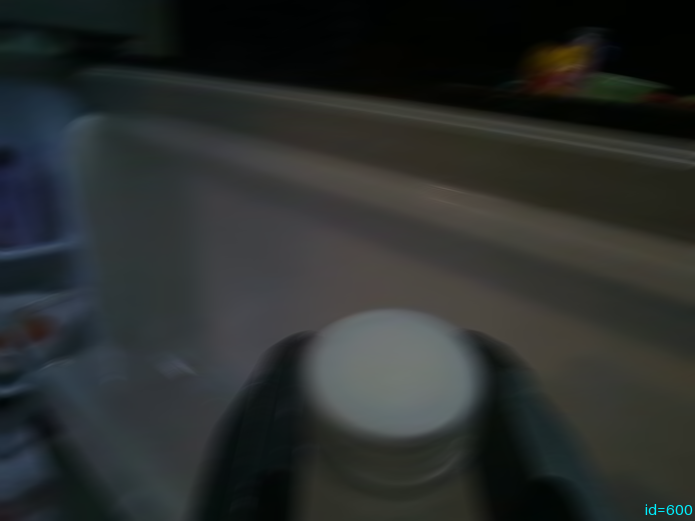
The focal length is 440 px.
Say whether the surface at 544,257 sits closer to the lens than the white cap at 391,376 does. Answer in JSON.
{"estimate": false}

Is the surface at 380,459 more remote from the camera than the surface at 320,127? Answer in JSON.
{"estimate": false}

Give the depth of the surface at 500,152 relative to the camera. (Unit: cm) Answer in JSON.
{"estimate_cm": 14.1}

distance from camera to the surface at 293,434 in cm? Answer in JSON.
{"estimate_cm": 7.6}

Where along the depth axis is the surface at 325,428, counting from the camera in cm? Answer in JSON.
{"estimate_cm": 7.7}

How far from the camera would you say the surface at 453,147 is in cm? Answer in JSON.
{"estimate_cm": 15.1}

